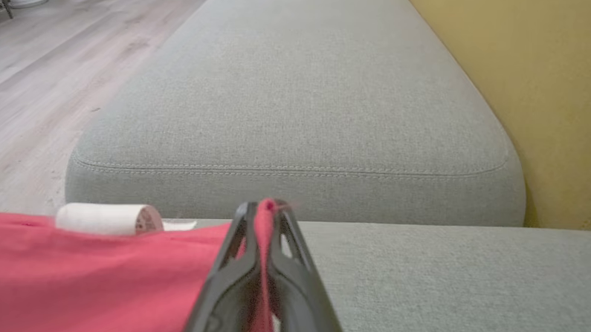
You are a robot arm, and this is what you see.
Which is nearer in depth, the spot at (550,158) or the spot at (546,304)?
the spot at (546,304)

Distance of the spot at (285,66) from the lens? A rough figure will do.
53 centimetres

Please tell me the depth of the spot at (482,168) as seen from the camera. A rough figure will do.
40 centimetres

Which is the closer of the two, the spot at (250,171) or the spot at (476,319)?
the spot at (476,319)

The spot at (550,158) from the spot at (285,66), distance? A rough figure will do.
34 centimetres

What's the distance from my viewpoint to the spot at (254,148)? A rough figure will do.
41 centimetres

